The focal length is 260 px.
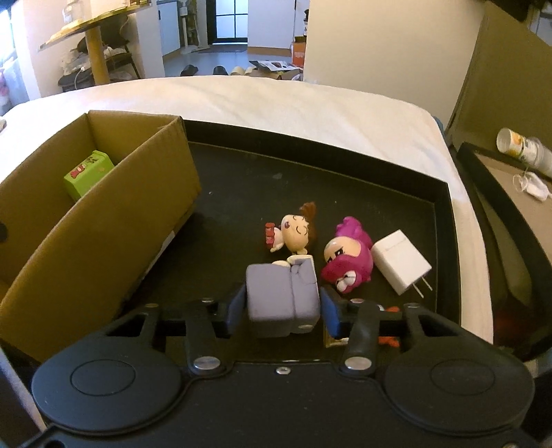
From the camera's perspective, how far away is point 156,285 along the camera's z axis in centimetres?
19.0

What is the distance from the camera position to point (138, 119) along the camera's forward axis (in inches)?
7.29

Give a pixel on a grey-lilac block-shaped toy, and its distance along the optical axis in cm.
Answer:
(281, 298), 12.8 cm

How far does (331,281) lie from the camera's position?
0.19m

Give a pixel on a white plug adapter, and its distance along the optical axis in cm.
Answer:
(400, 260), 19.4 cm

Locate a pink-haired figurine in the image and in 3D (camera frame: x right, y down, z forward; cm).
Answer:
[346,260], at (4.4, 2.3, 17.7)

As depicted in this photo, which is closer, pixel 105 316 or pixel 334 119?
pixel 105 316

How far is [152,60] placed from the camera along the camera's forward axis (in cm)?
136.0

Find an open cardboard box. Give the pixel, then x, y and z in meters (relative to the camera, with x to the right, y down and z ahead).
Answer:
(103, 220), at (-0.106, -0.004, 0.124)

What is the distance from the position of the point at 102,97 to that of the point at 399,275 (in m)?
0.73

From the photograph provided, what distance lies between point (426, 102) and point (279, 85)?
116.0 cm

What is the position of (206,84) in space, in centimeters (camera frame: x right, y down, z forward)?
(-16.4, -30.1, 46.5)

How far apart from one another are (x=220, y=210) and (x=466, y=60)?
1.50 meters

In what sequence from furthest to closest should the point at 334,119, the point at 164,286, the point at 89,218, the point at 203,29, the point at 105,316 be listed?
the point at 203,29
the point at 334,119
the point at 164,286
the point at 105,316
the point at 89,218

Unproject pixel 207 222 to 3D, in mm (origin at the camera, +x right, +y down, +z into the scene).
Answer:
(-72, -5, 235)

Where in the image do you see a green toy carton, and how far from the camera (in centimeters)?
(88, 179), 19.4 centimeters

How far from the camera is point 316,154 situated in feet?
0.92

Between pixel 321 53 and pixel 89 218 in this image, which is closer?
pixel 89 218

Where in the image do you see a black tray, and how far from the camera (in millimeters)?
[345, 165], 277 millimeters

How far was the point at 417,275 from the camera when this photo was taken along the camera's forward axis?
0.18 m

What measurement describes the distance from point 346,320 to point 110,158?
0.28 meters

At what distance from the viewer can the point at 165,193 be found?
0.572 ft

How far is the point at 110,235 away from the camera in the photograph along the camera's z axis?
5.17 inches
